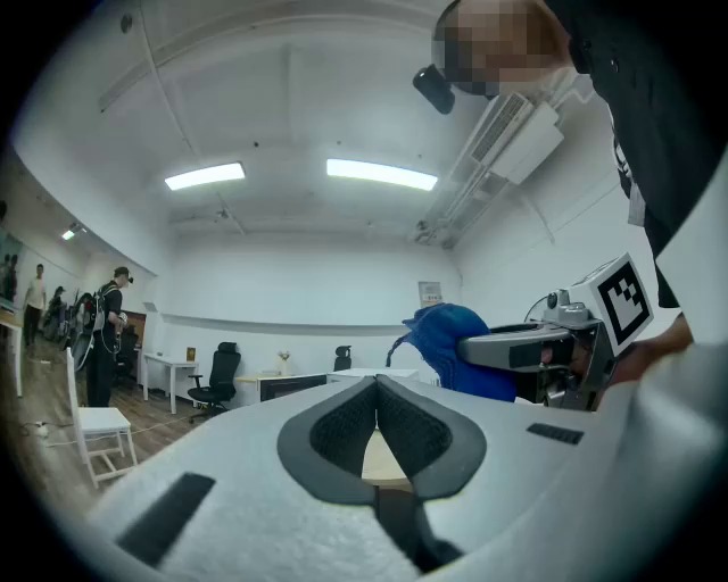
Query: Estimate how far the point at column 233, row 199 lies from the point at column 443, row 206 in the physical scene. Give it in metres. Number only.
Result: 3.41
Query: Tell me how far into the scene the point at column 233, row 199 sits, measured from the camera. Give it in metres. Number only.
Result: 2.15
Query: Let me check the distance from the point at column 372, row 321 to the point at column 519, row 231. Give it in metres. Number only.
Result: 2.47
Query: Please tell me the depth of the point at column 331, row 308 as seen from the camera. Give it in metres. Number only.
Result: 2.57
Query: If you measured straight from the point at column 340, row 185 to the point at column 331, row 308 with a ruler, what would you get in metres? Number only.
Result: 1.84
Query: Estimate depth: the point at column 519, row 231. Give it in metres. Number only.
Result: 1.81
